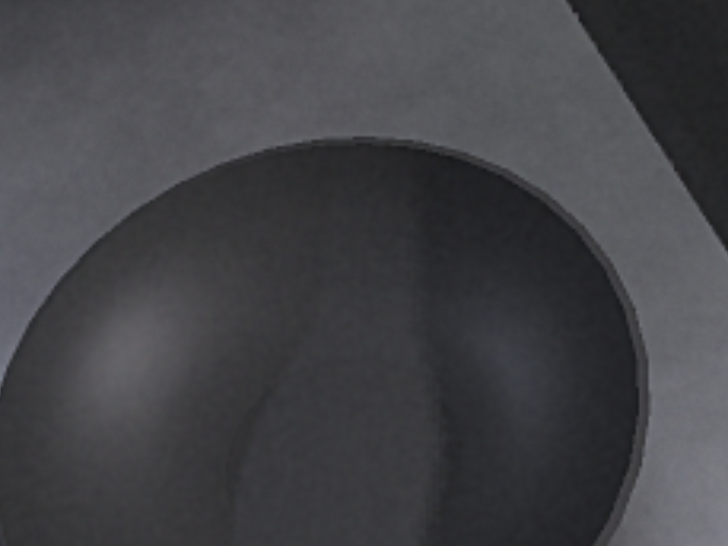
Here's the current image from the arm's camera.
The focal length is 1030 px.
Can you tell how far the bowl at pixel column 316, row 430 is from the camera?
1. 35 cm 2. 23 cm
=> 1
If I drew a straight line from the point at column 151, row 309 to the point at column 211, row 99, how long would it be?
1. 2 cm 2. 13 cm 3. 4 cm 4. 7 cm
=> 2
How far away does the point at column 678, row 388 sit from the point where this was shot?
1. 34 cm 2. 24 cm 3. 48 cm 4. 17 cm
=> 1
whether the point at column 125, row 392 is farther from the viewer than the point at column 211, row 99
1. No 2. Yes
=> 1
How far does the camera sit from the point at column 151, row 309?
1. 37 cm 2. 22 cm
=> 1
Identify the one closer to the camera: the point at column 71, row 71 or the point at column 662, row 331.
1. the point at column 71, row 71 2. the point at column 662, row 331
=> 2
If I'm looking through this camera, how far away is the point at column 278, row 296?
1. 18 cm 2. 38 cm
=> 2
